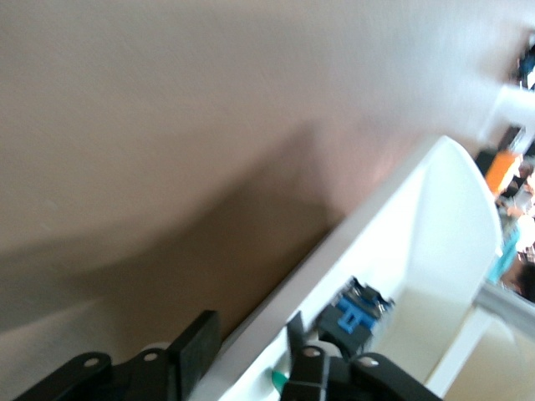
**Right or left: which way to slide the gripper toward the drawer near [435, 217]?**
right

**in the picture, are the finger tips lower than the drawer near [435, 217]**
yes

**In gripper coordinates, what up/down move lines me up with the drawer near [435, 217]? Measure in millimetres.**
44 up

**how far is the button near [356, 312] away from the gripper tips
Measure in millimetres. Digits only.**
66

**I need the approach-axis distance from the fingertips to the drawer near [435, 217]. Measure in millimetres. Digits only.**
90

